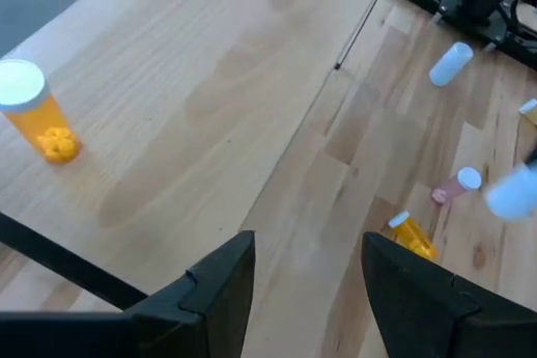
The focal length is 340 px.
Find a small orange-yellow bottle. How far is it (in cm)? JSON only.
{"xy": [402, 231], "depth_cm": 39.6}
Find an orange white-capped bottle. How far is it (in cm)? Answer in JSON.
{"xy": [13, 87], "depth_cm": 15.2}
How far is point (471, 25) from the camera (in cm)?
57.1
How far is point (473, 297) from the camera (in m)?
0.066
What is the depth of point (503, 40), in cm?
56.9
